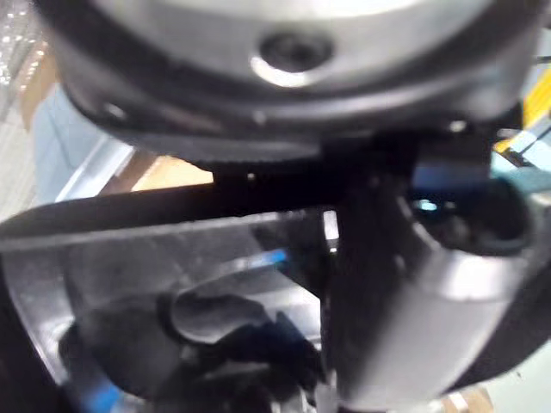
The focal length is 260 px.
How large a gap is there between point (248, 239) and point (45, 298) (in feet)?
0.241

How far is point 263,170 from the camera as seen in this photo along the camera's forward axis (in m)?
0.074

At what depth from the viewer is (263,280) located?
100 millimetres

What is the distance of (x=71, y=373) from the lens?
3.92 inches

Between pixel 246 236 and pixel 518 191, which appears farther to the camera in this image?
pixel 246 236

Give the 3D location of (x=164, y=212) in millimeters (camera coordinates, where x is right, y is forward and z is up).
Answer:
(-36, 75, 2)

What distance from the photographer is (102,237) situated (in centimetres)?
7.0

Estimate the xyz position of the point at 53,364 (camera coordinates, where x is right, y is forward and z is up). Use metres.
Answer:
(-0.090, 0.097, -0.056)

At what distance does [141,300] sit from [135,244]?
0.023 m

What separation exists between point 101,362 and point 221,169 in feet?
0.304

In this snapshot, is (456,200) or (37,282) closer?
(456,200)

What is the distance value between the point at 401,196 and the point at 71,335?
4.76 inches

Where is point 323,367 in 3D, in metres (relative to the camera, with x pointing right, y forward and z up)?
(0.014, 0.098, -0.056)

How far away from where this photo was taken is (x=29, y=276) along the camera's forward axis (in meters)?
0.085

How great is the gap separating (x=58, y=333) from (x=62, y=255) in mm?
33

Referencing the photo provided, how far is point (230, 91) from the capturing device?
0.045 m

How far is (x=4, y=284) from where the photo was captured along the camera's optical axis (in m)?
0.084

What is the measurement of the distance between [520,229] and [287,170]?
0.179ft

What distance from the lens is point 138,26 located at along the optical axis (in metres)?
0.040

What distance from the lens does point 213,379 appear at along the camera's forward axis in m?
0.107

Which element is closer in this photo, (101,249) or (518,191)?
(518,191)
